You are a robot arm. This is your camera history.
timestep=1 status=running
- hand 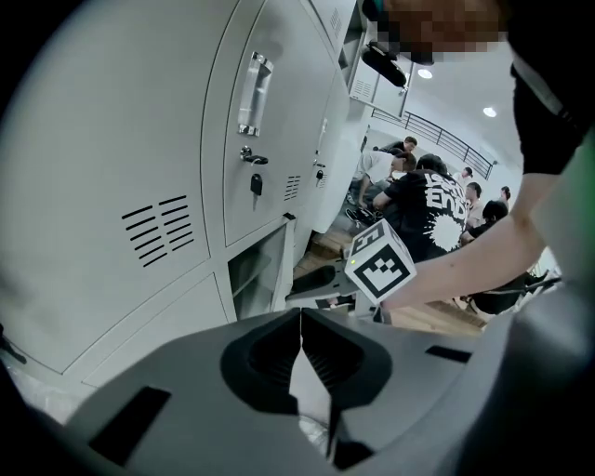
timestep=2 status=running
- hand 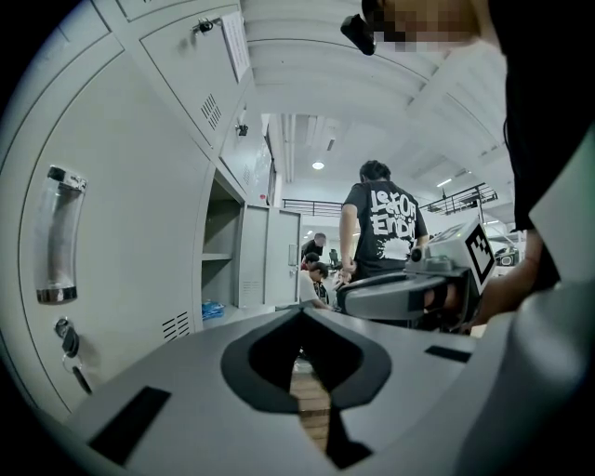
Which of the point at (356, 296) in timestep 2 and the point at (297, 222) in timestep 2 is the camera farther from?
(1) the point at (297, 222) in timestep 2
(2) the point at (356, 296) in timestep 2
(1) the point at (297, 222) in timestep 2
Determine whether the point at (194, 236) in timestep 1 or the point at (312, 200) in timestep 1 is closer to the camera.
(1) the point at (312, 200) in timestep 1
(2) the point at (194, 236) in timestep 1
(2) the point at (194, 236) in timestep 1
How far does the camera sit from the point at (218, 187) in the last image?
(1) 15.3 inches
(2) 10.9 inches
(1) 15.3 inches
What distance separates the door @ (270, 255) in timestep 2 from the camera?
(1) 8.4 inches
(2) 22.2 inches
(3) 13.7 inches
(2) 22.2 inches
